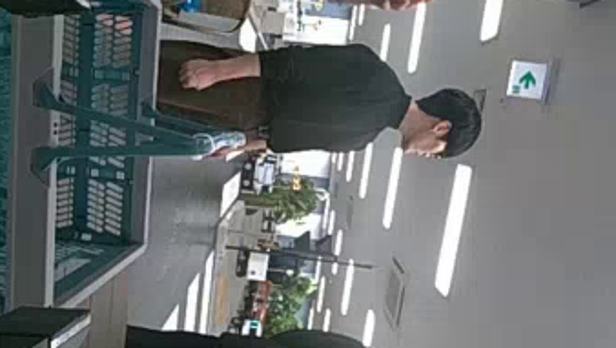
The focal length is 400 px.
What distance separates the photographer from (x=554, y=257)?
247.7cm

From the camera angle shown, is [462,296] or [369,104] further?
[462,296]

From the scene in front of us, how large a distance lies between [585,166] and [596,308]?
76.6 cm

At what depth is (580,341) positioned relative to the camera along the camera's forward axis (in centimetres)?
223.1

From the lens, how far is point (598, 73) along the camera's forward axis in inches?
90.11

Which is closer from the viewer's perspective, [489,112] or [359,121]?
[359,121]

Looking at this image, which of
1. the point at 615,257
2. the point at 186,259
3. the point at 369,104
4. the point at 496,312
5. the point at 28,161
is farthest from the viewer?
the point at 186,259

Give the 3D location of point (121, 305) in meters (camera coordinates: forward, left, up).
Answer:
(0.806, 0.392, -0.276)

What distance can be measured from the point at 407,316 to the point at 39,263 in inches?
184.38

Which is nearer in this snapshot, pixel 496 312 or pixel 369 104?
pixel 369 104

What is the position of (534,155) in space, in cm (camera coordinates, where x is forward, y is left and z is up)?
(274.0, -151.6, 12.4)

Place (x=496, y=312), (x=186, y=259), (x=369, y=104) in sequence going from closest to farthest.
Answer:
(x=369, y=104) → (x=496, y=312) → (x=186, y=259)

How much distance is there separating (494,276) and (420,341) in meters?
1.487

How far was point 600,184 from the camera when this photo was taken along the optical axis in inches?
87.26

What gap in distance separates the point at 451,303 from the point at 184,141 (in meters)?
3.781

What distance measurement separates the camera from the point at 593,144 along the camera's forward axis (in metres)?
2.283

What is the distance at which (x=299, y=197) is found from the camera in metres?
6.390

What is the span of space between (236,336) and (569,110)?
2.327m

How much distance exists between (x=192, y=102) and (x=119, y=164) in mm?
771

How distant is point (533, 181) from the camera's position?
8.952 feet

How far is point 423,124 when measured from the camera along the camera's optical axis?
51.85 inches

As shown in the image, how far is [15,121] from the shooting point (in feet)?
0.855

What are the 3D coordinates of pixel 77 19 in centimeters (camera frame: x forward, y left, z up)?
(43.4, 26.6, 17.9)
